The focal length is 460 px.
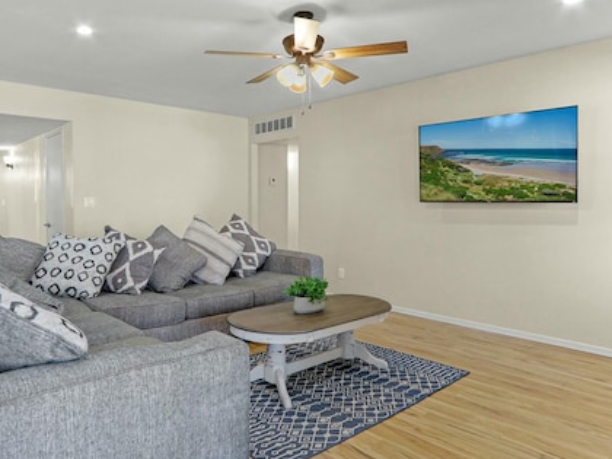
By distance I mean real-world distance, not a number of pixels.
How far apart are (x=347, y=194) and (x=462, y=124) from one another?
1507 millimetres

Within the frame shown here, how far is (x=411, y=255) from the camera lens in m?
4.84

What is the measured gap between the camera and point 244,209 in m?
6.41

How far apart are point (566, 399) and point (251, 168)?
4.60m

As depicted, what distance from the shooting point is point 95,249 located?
3.21 m

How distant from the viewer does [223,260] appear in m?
3.94

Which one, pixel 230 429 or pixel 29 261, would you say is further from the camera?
pixel 29 261

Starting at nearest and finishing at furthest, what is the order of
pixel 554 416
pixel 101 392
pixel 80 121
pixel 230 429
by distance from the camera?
pixel 101 392, pixel 230 429, pixel 554 416, pixel 80 121

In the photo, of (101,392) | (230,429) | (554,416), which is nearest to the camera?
(101,392)

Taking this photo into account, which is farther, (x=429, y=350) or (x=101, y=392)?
(x=429, y=350)

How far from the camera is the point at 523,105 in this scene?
4039 mm

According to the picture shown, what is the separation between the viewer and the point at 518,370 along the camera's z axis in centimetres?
338

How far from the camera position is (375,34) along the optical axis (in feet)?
10.9

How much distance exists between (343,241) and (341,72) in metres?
2.63

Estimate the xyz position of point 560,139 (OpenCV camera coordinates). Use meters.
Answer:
(1.98, -0.72, 3.80)

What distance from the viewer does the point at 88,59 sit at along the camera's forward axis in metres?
3.60

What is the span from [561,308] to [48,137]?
571 centimetres

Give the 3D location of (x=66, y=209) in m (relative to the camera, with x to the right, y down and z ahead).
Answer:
(-2.68, -0.23, 4.82)

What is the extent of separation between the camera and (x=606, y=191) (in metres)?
3.70

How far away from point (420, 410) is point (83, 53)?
3524 mm

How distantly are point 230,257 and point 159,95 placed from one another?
7.27ft

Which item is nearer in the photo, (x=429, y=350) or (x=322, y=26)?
(x=322, y=26)

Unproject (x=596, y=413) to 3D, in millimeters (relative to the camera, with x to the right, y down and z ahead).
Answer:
(1589, 1006, 2782)
